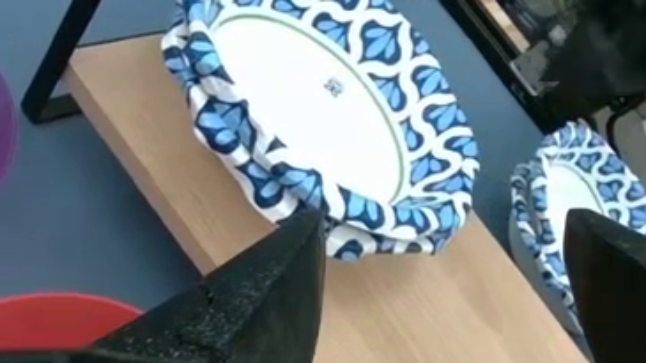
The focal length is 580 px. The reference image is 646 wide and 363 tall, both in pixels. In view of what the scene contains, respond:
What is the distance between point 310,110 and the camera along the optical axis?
0.299 metres

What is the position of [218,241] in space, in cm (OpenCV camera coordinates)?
(-4.6, 2.6, 26.8)

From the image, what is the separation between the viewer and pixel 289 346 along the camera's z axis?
84mm

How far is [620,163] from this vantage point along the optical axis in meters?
0.551

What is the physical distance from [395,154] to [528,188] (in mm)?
193

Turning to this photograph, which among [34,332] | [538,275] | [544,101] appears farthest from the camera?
[544,101]

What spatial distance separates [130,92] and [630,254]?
24.8 cm

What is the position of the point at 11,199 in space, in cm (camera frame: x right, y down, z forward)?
(-13.8, 0.7, 27.6)

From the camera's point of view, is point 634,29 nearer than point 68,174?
No

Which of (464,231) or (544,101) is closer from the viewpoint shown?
(464,231)

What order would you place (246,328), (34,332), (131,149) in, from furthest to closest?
(131,149) > (34,332) > (246,328)

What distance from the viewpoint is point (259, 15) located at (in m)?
0.304

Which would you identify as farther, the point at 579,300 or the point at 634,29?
the point at 634,29

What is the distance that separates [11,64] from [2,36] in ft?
0.060

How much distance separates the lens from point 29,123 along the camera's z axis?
299 millimetres

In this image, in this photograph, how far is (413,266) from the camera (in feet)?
1.101

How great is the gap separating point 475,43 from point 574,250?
2.101 ft

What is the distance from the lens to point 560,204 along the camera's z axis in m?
0.509

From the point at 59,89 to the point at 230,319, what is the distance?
279mm

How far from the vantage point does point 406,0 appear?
63.2cm

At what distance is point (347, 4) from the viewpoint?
33.0 cm

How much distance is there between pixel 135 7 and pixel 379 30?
16.6cm

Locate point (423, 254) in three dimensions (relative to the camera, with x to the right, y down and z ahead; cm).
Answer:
(6.2, 4.4, 34.7)
